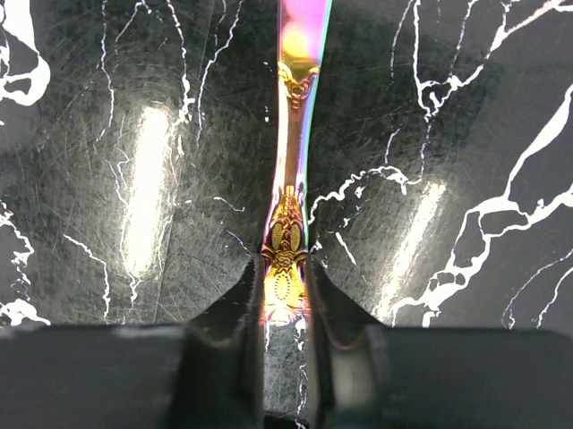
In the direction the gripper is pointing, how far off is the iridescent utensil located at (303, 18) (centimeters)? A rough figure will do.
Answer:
The iridescent utensil located at (303, 18) is 4 cm ahead.
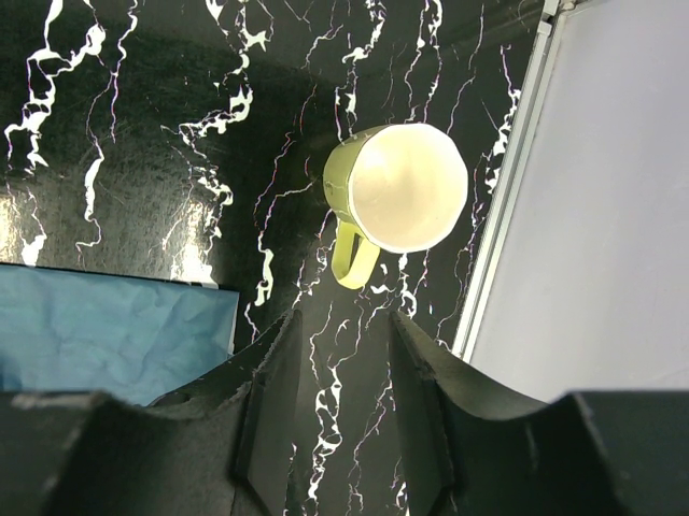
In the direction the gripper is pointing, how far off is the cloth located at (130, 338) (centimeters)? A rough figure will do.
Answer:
The cloth located at (130, 338) is 10 cm ahead.
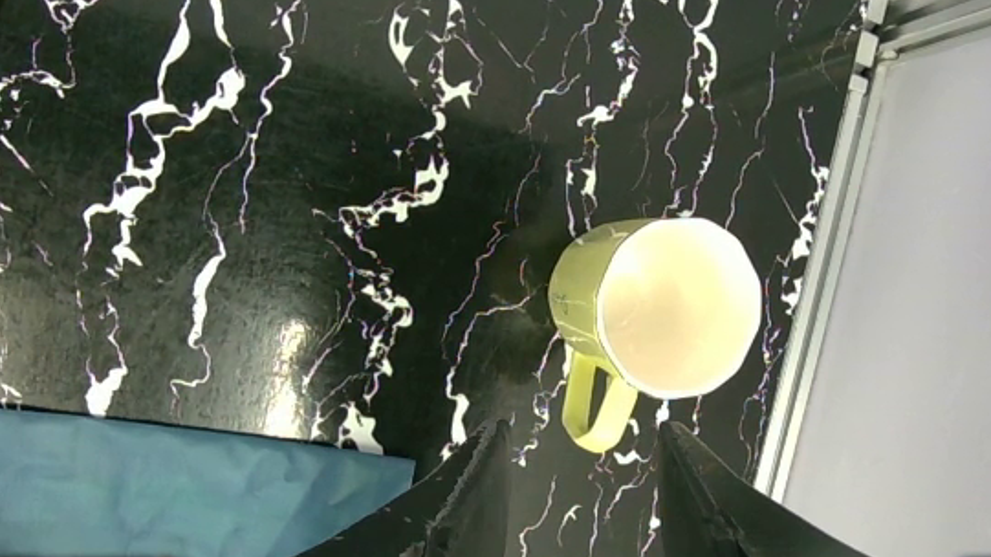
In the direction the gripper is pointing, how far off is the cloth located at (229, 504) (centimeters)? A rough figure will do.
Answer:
The cloth located at (229, 504) is 10 cm ahead.
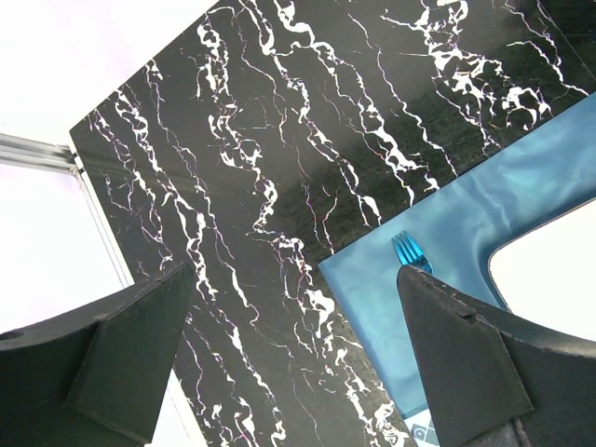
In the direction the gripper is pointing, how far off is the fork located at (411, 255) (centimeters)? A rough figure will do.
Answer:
The fork located at (411, 255) is 15 cm ahead.
